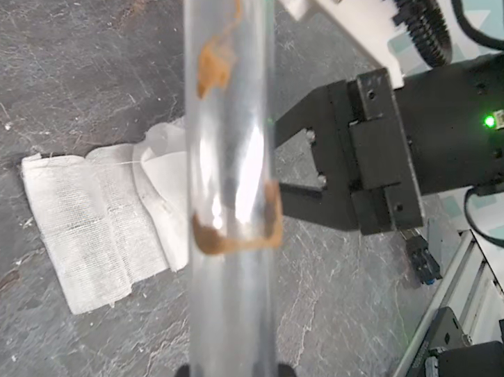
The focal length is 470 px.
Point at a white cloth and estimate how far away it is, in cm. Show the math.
Position in the image: (105, 199)
Edge pixels: (101, 147), (134, 282)
Size in pixels = √((134 - 101)² + (282 - 147)²) = 139 px
Real size ≈ 7.2 cm
Distance from the camera = focal length · real size / size in pixels = 470 · 7.2 / 139 = 24.3 cm
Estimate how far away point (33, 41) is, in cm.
26.6
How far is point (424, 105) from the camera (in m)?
0.215
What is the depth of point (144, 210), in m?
0.272
